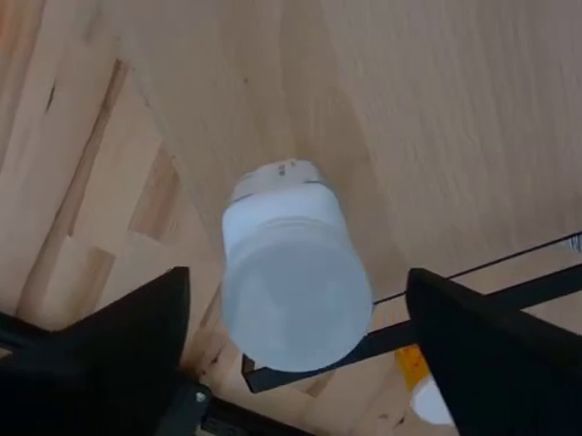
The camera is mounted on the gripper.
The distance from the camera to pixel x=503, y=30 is 161 millimetres.
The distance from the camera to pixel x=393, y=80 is 165 millimetres.
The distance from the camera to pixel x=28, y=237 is 329 millimetres.
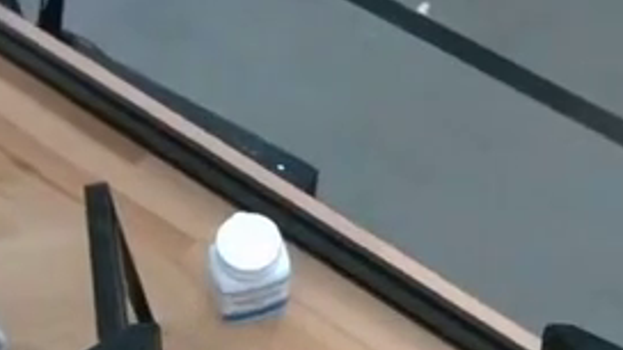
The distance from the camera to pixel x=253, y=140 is 1015 millimetres.
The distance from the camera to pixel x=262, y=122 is 1630 millimetres.
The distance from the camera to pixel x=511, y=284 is 1454 millimetres.
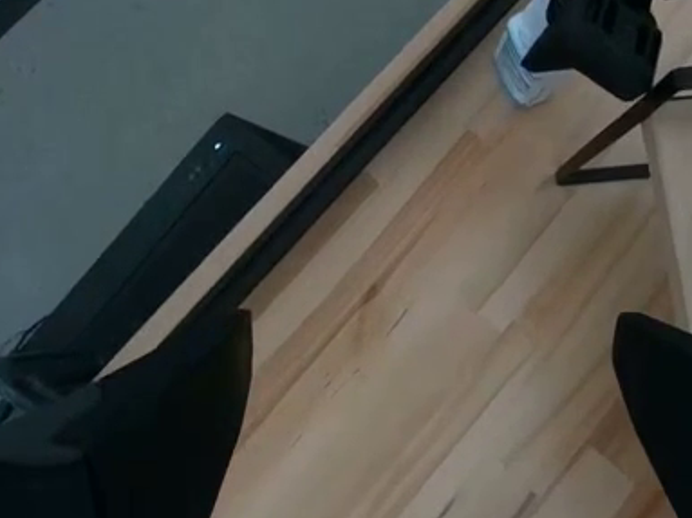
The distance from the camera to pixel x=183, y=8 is 1366 millimetres.
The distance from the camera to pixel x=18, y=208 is 1327 millimetres.
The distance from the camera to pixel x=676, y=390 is 85 millimetres.
